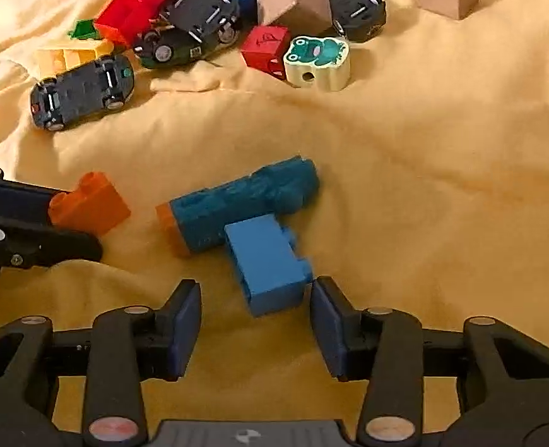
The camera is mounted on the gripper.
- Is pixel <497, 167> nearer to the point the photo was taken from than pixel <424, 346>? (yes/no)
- no
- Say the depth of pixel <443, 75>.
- Pixel <443, 75> lies at roughly 8.2 inches from the camera.
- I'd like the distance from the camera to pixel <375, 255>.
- Looking through the camera, pixel <375, 255> is about 6.5 inches away.
